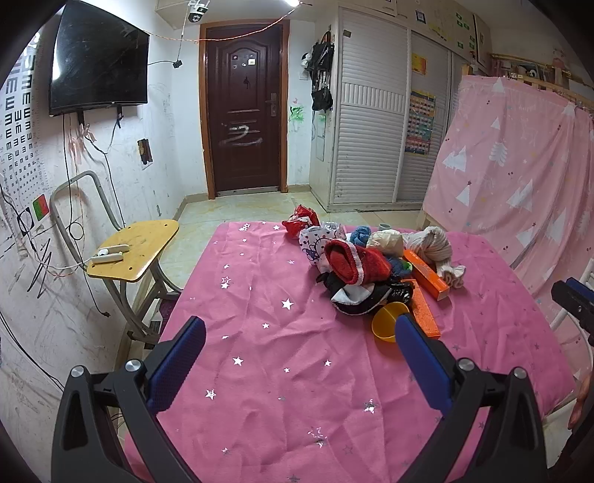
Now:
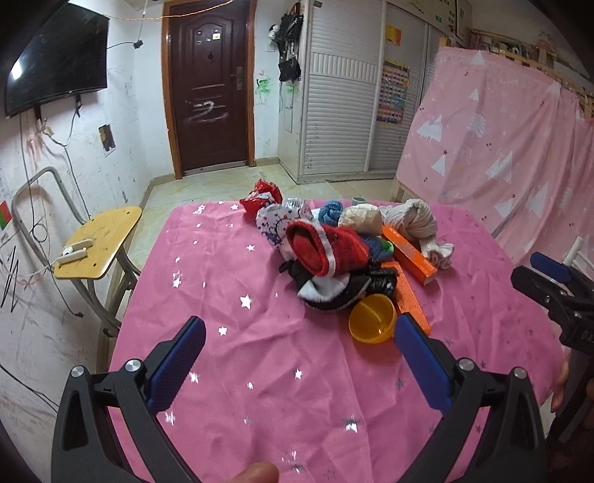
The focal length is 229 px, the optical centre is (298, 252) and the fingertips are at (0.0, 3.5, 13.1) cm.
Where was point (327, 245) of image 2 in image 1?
[357, 260]
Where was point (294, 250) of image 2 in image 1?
[330, 263]
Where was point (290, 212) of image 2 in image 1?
[328, 233]
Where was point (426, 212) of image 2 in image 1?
[442, 237]
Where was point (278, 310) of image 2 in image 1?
[313, 312]
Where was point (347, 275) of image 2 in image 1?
[372, 284]
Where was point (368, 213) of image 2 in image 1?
[391, 237]
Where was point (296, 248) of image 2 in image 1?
[332, 261]
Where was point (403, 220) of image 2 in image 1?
[422, 244]
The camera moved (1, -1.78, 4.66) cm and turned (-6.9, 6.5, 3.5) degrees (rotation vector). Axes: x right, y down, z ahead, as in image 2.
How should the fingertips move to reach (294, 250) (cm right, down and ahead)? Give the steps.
In image 1: (330, 263)
Lens distortion: small
With the camera's turn undone = (330, 263) rotated by (6.9, -6.5, -3.5) degrees = (304, 234)
Parallax in y = 234 − 250 = -16 px
Pixels from centre = 234 − 252 = -18 px
Depth = (focal length × move down − pixels from centre × move ahead) / parallax = (229 × (-1.78) − (-18) × 4.66) / (-16) = (-407.62 − (-83.88)) / (-16) = -323.74 / (-16) = 20.2 cm
Right of the camera = (x − centre x) × depth / focal length = (294 − 298) × 20.2 / 229 = -0.4 cm
Down from the camera = (y − centre y) × depth / focal length = (250 − 252) × 20.2 / 229 = -0.2 cm
From the fingertips = (right, down, depth) − fingertips = (-0.4, -0.2, 20.2) − (0.0, 3.5, 13.1) = (-0.4, -3.7, 7.1) cm
Would closing now pinch that exact spot? no
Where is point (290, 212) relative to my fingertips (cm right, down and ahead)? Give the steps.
In image 1: (328, 233)
Lens distortion: small
With the camera's turn undone = (328, 233) rotated by (6.9, -6.5, -3.5) degrees = (300, 204)
Parallax in x = 300 − 290 = 10 px
Pixels from centre = 300 − 298 = 2 px
Depth = (focal length × move right − pixels from centre × move ahead) / parallax = (229 × 1 − 2 × 4.66) / 10 = (229 − 9.32) / 10 = 219.68 / 10 = 22.0 cm
Right of the camera = (x − centre x) × depth / focal length = (290 − 298) × 22.0 / 229 = -0.8 cm
Down from the camera = (y − centre y) × depth / focal length = (212 − 252) × 22.0 / 229 = -3.8 cm
From the fingertips = (right, down, depth) − fingertips = (-0.8, -3.8, 22.0) − (0.0, 3.5, 13.1) = (-0.8, -7.3, 8.9) cm
Would closing now pinch that exact spot? no
